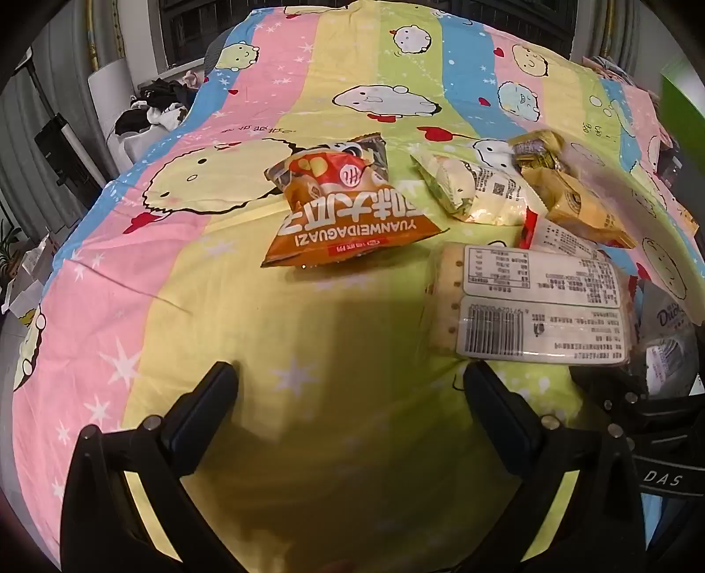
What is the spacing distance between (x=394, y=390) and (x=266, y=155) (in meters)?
0.214

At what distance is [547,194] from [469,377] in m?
0.154

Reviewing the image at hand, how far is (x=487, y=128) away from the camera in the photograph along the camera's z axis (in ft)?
0.949

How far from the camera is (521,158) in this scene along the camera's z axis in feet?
0.680

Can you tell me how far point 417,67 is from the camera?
0.359 metres

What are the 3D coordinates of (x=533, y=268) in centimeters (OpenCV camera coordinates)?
(8.0, -0.9, 10.1)

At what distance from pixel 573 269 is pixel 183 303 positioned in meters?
0.189

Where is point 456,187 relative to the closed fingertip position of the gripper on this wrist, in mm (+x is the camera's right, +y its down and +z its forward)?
(62, -96, 16)

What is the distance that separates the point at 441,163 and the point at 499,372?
133 mm

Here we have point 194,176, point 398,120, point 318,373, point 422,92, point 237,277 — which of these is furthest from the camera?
point 422,92

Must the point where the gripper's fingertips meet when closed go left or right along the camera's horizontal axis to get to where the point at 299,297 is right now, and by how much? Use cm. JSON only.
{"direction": "left", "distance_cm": 2.5}

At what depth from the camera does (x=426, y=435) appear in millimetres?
87

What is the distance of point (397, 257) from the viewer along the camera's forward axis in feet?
0.467

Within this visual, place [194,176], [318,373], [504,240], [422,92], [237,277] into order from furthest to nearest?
[422,92], [194,176], [504,240], [237,277], [318,373]

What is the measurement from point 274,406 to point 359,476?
4.2 centimetres

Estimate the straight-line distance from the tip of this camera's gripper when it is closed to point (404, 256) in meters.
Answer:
0.060

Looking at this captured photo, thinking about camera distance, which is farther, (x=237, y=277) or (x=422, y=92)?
(x=422, y=92)

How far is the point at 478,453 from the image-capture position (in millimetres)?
80

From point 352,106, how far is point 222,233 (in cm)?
28.0

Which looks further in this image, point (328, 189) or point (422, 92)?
point (422, 92)

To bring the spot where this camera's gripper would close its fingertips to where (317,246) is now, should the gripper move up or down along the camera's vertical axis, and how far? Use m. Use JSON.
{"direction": "up", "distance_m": 0.052}

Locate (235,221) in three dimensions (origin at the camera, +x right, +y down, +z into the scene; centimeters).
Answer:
(-7.4, -4.2, 15.6)

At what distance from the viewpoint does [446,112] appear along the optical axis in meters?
0.318

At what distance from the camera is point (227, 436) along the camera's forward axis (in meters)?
0.085

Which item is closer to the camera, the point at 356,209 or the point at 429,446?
the point at 429,446

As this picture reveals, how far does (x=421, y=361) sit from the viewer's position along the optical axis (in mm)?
107

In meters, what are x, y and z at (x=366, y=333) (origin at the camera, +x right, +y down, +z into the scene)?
(0.006, 0.020, 0.116)
